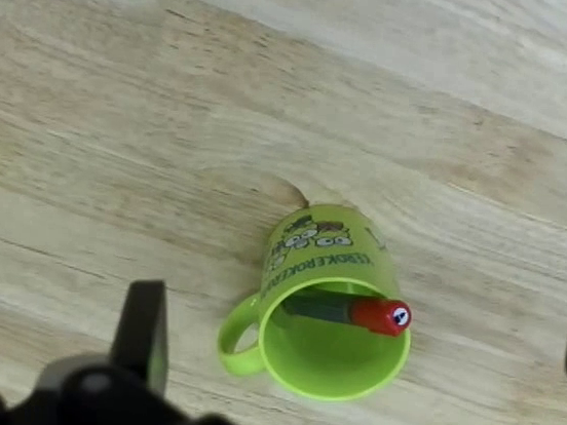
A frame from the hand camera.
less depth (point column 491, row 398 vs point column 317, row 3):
Point column 317, row 3.
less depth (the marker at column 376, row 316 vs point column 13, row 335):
The marker at column 376, row 316.
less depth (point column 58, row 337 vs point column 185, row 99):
Point column 185, row 99.
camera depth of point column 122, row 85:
466 mm.
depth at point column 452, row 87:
464 mm.
